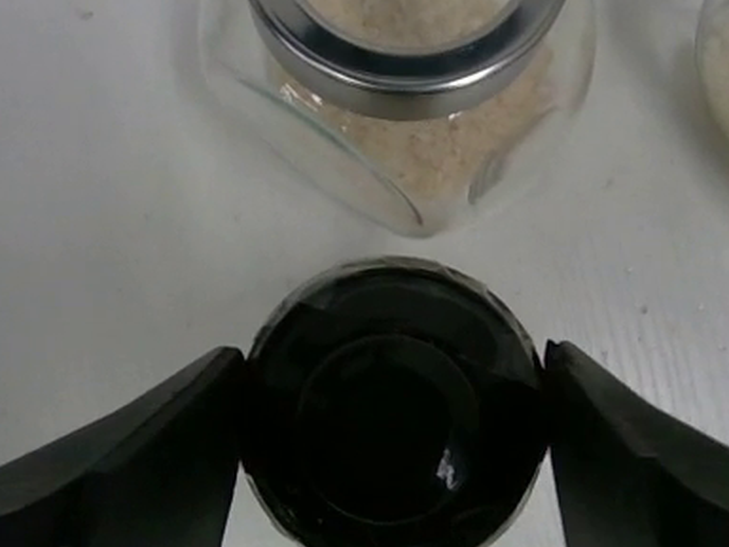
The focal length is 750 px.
From the camera's point of view, which is nearer: the surface at x=635, y=511 or the surface at x=671, y=72?
Answer: The surface at x=635, y=511
Taking depth into account, what's the distance between the surface at x=216, y=69 and the surface at x=209, y=489? Spell it out.
Answer: Sixteen centimetres
Which lies at the greater depth: the surface at x=209, y=489 or the surface at x=423, y=247?
Answer: The surface at x=423, y=247
Between the surface at x=97, y=315 and the surface at x=534, y=371, what's closest to the camera?
Answer: The surface at x=534, y=371
What distance is the surface at x=216, y=69 from the camera at? Spell it out.
Answer: Twenty-five centimetres
Determine the distance from the surface at x=671, y=72 to the surface at x=423, y=247. Spell it out.
Answer: Ten centimetres
What's the length of the vector from the surface at x=97, y=315 to the surface at x=635, y=511? Spell it out.
Answer: Nineteen centimetres
